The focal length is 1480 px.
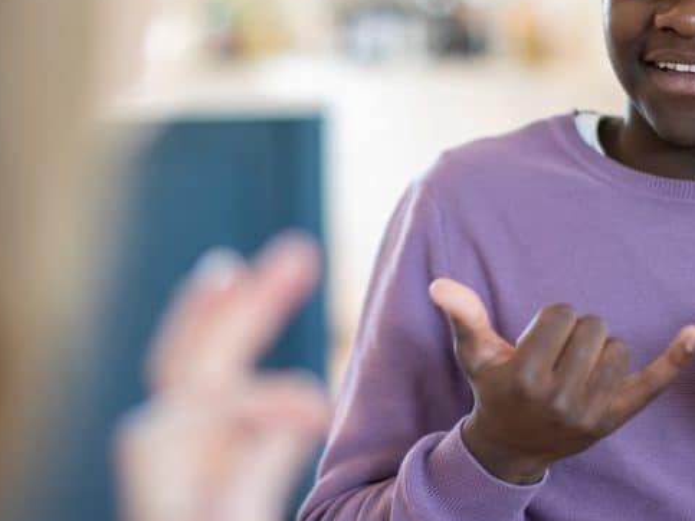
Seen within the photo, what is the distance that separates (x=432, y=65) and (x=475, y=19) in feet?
1.20

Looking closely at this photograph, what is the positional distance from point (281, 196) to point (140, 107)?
2.32 m

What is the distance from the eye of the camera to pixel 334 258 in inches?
161

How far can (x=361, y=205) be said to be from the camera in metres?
4.59

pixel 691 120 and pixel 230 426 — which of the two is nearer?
pixel 230 426

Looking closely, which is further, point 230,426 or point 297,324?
point 297,324

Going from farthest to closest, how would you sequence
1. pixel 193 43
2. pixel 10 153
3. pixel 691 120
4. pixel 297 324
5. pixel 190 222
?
1. pixel 193 43
2. pixel 297 324
3. pixel 190 222
4. pixel 691 120
5. pixel 10 153

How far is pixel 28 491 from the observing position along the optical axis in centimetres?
43

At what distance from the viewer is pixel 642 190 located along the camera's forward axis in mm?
1171

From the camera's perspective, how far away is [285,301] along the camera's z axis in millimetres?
457

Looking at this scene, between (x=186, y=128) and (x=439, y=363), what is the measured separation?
5.24ft

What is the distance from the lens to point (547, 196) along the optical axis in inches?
46.5

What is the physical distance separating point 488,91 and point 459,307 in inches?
127

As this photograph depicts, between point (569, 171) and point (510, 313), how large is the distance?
13cm

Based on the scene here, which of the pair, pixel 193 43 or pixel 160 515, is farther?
pixel 193 43

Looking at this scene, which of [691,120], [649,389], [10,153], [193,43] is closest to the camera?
[10,153]

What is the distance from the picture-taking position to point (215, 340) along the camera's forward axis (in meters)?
0.44

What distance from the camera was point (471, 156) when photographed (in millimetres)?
1220

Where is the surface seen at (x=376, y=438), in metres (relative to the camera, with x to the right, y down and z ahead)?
(0.02, 0.14, 1.14)

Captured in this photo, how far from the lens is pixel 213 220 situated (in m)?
2.62

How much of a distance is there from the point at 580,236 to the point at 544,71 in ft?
10.4

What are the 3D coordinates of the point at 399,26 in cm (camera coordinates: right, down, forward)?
(18, -81, 508)

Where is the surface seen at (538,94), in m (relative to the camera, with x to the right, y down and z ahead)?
(0.50, -0.44, 3.88)
